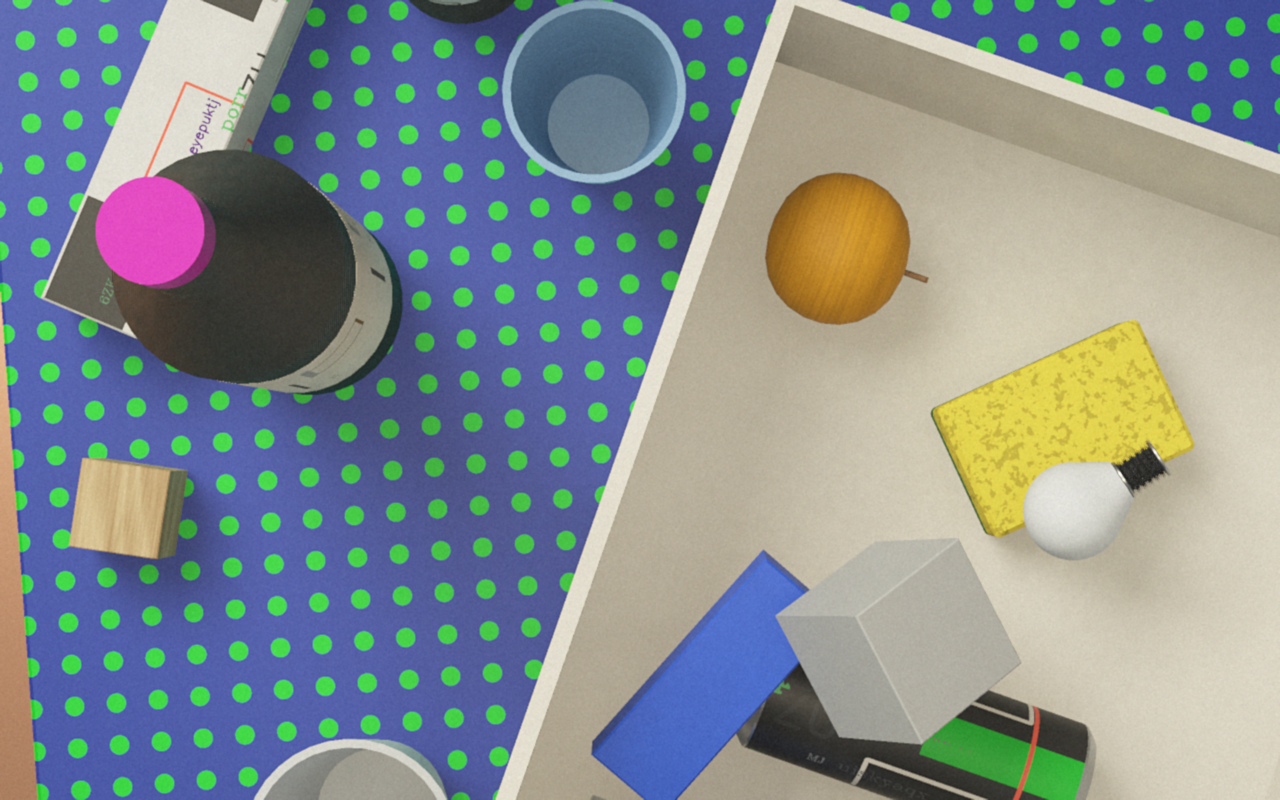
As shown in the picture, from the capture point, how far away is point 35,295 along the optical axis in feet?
3.032

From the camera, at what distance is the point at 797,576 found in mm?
918

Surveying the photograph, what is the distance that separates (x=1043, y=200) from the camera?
36.29 inches

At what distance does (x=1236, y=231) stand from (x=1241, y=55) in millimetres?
73

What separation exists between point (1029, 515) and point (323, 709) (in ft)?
0.970

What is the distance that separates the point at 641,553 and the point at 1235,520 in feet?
0.795

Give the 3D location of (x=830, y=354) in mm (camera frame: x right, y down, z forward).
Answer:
(78, -19, 920)

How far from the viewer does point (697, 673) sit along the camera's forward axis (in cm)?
84.4

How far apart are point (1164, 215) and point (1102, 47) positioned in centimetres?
7.4

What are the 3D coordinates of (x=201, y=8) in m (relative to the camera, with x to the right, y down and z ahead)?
(-0.172, -0.154, 0.884)

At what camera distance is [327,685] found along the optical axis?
92.0 centimetres

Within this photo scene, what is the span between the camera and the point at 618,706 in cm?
91.7

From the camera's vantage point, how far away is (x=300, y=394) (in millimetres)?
917

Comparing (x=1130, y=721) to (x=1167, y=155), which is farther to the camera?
(x=1130, y=721)

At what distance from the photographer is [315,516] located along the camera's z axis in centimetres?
92.2
